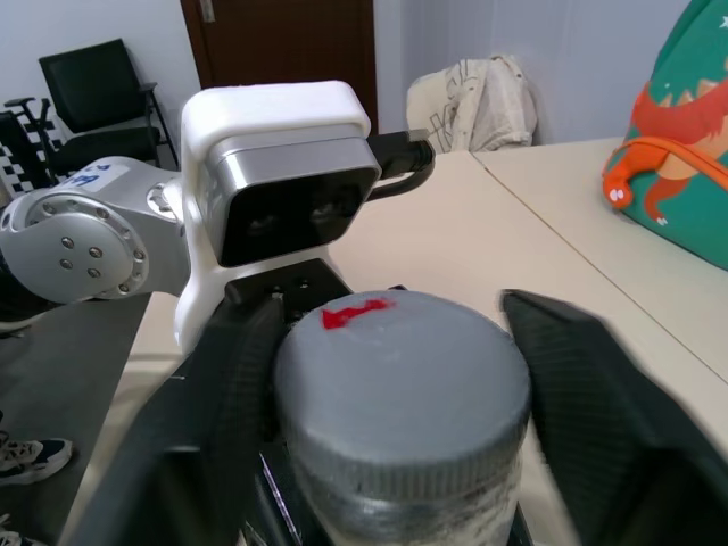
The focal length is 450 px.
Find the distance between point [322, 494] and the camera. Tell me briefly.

The depth of point [322, 494] is 7.2 cm.

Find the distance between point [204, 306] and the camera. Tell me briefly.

The depth of point [204, 306] is 15.1 cm.

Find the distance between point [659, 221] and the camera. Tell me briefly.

The depth of point [659, 221] is 44.1 cm.

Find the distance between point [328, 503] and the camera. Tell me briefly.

The depth of point [328, 503] is 7.2 cm.

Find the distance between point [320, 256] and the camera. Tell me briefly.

The depth of point [320, 256] is 15.6 cm.

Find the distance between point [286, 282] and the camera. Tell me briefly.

The depth of point [286, 282] is 14.7 cm.

